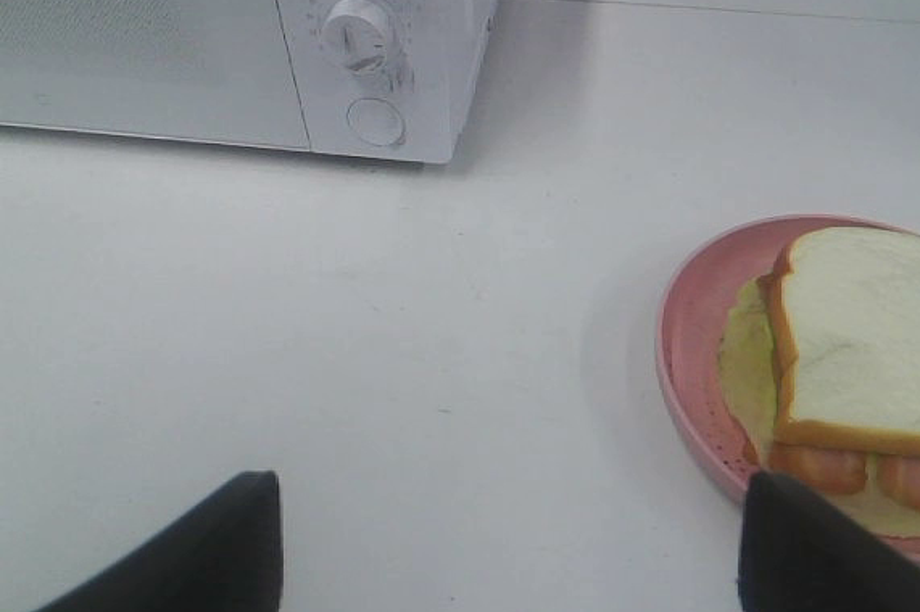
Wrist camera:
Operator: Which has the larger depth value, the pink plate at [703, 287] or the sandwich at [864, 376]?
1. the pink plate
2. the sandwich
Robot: 1
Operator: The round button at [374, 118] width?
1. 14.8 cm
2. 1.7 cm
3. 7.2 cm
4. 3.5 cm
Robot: 4
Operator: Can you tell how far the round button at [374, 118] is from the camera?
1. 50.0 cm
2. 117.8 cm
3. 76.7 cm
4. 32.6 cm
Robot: 1
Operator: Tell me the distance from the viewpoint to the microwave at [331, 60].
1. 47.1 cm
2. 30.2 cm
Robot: 1
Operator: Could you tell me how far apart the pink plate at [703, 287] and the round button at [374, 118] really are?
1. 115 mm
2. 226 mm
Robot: 2
